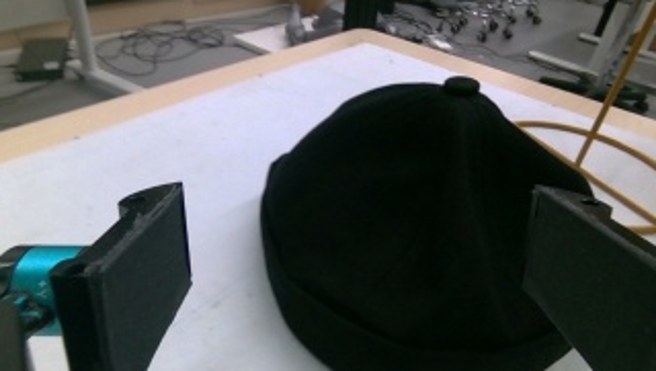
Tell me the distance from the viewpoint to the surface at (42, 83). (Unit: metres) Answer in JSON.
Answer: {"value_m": 1.84}
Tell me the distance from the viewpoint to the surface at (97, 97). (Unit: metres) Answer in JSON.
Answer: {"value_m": 1.77}
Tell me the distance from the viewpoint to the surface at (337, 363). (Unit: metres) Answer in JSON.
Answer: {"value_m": 0.20}
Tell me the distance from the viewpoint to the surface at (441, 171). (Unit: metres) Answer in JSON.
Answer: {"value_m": 0.20}
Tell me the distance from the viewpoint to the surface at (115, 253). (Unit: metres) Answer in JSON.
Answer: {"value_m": 0.07}
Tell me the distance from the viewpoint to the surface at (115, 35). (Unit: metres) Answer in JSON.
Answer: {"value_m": 2.40}
